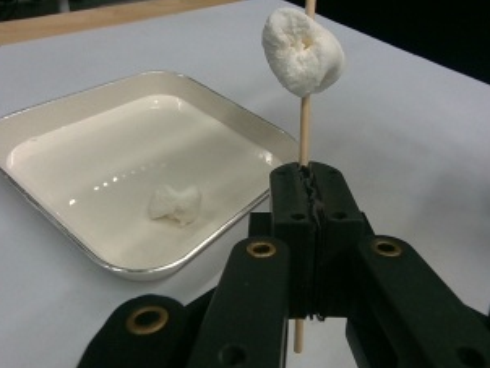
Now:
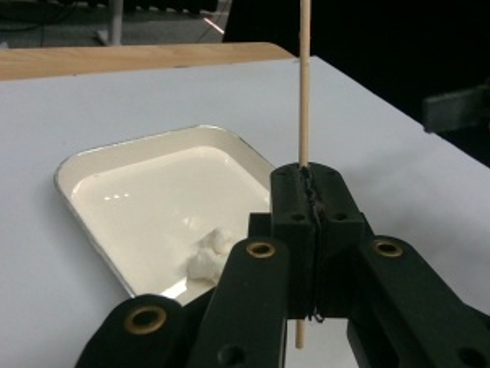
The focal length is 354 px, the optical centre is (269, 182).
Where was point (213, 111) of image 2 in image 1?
[161, 61]
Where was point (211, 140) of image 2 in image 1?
[159, 86]
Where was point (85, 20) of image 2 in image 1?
[31, 15]
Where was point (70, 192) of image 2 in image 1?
[5, 161]
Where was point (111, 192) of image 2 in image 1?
[53, 155]
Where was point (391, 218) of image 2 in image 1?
[368, 135]
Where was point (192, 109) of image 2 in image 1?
[137, 62]
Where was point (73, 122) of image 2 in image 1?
[2, 93]
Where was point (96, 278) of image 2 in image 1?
[44, 241]
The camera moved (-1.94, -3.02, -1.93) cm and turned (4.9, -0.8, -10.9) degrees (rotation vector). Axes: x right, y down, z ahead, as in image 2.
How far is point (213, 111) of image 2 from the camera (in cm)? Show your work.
Match in image 1: (161, 61)
Lens distortion: small
With the camera's turn undone = (161, 61) rotated by (-4.9, 0.8, 10.9) degrees = (190, 77)
Parallax in y = 77 − 111 = -34 px
Pixels from centre = 77 − 182 = -105 px
Depth = (focal length × move down − pixels from centre × move ahead) ÷ parallax = (354 × (-3.02) − (-105) × (-1.93)) ÷ (-34) = (-1069.08 − 202.65) ÷ (-34) = -1271.73 ÷ (-34) = 37.4 cm
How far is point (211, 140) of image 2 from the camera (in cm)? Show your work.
Match in image 1: (159, 86)
Lens distortion: small
With the camera's turn undone = (159, 86) rotated by (-4.9, 0.8, 10.9) degrees = (183, 100)
Parallax in y = 100 − 140 = -40 px
Pixels from centre = 100 − 182 = -82 px
Depth = (focal length × move down − pixels from centre × move ahead) ÷ parallax = (354 × (-3.02) − (-82) × (-1.93)) ÷ (-40) = (-1069.08 − 158.26) ÷ (-40) = -1227.34 ÷ (-40) = 30.7 cm
